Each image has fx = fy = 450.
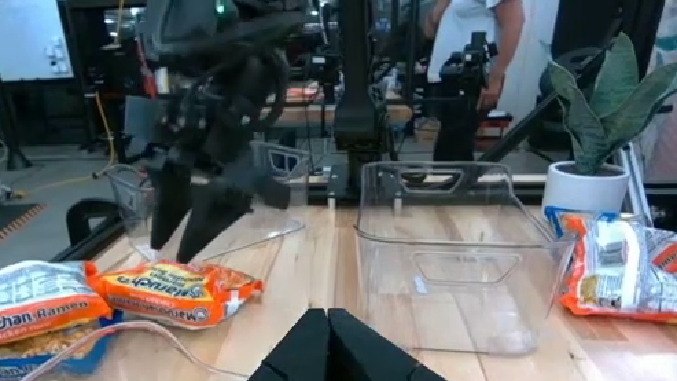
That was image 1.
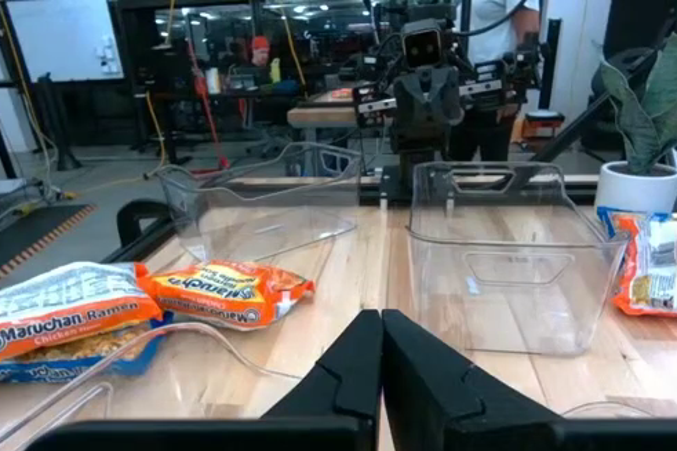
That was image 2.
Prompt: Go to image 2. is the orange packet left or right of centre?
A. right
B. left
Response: B

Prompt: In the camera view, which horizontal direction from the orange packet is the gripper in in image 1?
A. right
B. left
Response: B

